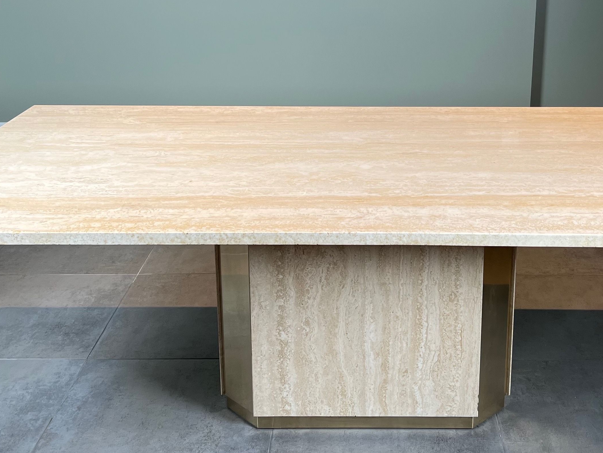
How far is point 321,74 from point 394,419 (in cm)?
236

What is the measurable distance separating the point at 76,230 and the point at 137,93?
2.80m

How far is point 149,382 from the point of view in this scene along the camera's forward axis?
267 cm

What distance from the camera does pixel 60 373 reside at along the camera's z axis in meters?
2.73

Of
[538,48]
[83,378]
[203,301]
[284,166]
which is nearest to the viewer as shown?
[284,166]

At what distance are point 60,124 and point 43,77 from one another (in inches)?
73.4

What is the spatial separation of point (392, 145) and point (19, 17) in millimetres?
2653

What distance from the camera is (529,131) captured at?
2.45 metres

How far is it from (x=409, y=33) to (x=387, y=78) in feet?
0.82

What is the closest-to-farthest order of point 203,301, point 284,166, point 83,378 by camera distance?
point 284,166 < point 83,378 < point 203,301

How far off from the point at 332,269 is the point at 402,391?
41 centimetres

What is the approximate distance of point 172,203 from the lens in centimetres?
181

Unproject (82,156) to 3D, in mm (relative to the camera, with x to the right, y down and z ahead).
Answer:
(-562, -179, 2224)

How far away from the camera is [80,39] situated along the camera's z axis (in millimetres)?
4264

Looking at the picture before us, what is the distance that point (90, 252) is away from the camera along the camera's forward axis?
3819mm

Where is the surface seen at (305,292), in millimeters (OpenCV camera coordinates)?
(10, 166, 2137)

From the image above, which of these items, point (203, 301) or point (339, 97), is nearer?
point (203, 301)

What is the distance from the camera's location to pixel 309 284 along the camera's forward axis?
2.13 m

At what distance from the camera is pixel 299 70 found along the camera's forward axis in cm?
427

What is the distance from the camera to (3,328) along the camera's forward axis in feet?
10.1

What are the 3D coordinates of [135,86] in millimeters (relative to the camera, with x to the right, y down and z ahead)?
(-833, -703, 4326)

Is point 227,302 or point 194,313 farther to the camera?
point 194,313

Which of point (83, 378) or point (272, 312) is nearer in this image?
point (272, 312)
